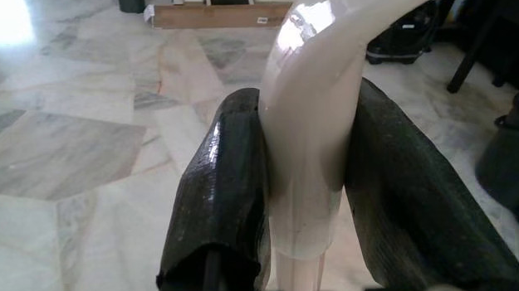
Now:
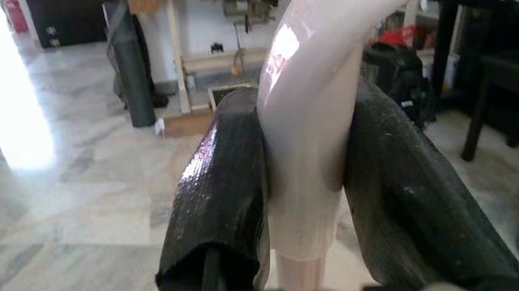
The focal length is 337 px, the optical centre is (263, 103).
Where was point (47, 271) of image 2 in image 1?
[30, 134]
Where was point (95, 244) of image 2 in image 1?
[77, 117]
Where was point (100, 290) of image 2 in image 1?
[82, 157]
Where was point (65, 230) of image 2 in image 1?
[47, 100]
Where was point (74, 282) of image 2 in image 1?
[57, 147]
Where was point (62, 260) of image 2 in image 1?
[45, 127]
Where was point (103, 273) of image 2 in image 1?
[85, 143]
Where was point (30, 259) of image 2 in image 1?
[12, 121]
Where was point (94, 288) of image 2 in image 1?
[76, 155]
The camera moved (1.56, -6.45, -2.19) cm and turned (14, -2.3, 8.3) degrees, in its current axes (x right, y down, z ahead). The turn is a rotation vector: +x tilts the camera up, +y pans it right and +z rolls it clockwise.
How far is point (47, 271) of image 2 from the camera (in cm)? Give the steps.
Match in image 1: (30, 134)
Lens distortion: small
With the camera's turn undone = (30, 134) rotated by (-14, 2.3, -8.3) degrees = (48, 253)
Parallax in y = 253 - 271 = -18 px
Pixels from centre = 253 - 103 = 150 px
Depth = (focal length · move down - pixels from centre · move ahead) / parallax = (337 · (-6.45) - 150 · (-2.19)) / (-18) = (-2173.65 - (-328.5)) / (-18) = -1845.15 / (-18) = 102.5 cm
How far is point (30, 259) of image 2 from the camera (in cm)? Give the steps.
Match in image 1: (12, 121)
Lens distortion: small
With the camera's turn undone = (12, 121) rotated by (-14, 2.3, -8.3) degrees = (30, 241)
Parallax in y = 241 - 259 = -18 px
Pixels from centre = 241 - 103 = 138 px
Depth = (focal length · move down - pixels from centre · move ahead) / parallax = (337 · (-6.45) - 138 · (-2.19)) / (-18) = (-2173.65 - (-302.22)) / (-18) = -1871.43 / (-18) = 104.0 cm
